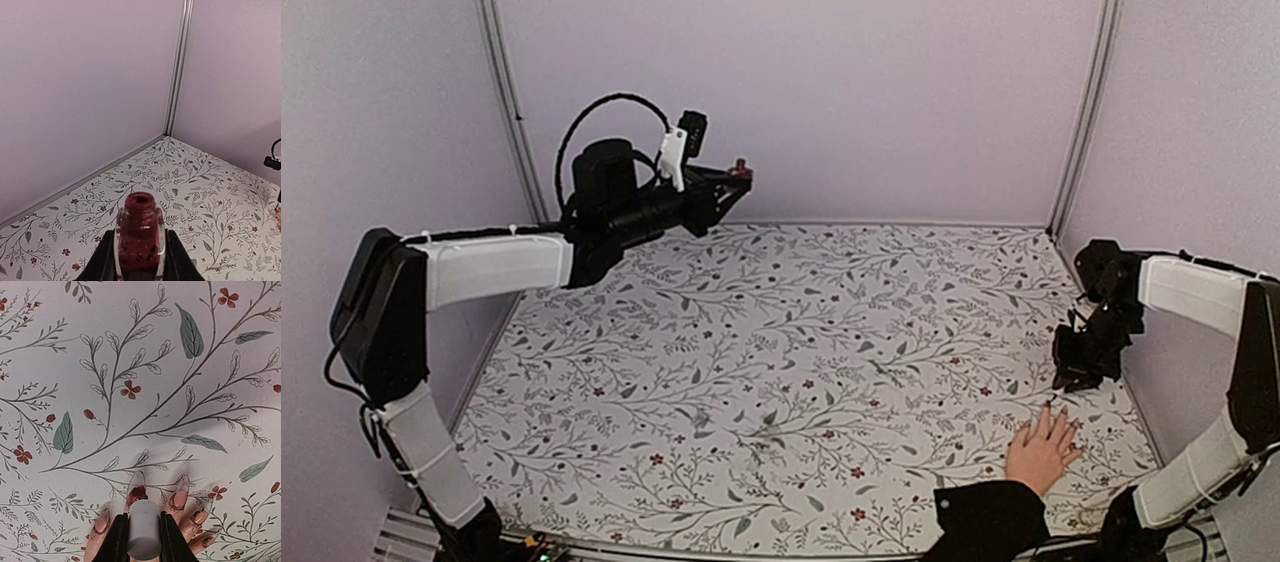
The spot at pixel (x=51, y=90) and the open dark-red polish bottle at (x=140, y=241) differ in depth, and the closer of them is the open dark-red polish bottle at (x=140, y=241).
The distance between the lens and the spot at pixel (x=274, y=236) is 15.9 inches.
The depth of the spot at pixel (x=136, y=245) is 3.0 inches.
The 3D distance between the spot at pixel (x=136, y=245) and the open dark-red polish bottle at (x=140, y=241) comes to 0.1 inches.
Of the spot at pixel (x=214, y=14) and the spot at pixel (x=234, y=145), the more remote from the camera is the spot at pixel (x=234, y=145).
